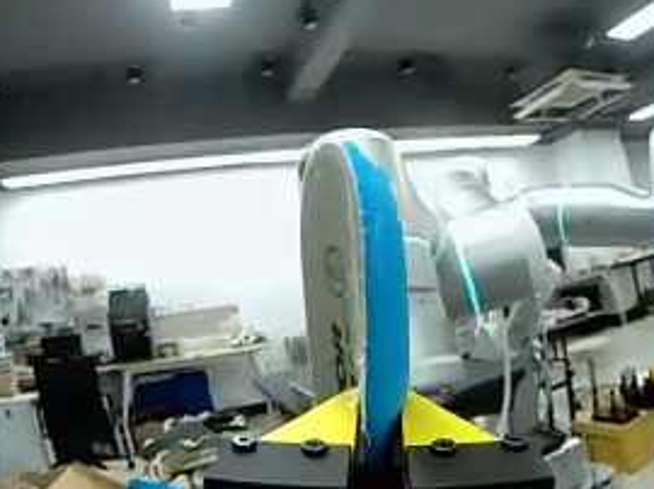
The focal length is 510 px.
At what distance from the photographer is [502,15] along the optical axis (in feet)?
13.67

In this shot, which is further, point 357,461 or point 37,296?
point 37,296

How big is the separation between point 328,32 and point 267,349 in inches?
112.05

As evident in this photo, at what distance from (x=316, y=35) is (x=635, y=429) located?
3390 millimetres

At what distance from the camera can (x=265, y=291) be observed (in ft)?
16.11

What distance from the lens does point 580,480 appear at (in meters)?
1.78

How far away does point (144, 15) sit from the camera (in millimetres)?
3421

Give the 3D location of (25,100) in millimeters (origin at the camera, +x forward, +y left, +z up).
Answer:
(4121, 2899, 1288)

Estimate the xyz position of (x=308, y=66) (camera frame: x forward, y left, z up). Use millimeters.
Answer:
(4063, 169, 1467)

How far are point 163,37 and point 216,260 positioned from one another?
83.65 inches

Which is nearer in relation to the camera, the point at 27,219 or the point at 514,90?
the point at 27,219

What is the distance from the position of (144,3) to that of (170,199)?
2.05m

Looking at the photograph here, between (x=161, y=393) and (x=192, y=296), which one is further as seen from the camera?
(x=192, y=296)

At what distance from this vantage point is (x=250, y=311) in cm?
484.2

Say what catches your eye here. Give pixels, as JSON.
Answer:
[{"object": "insole", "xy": [354, 294]}]

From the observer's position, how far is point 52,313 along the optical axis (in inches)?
174.24

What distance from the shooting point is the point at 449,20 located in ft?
13.81

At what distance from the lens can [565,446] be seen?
5.855 feet
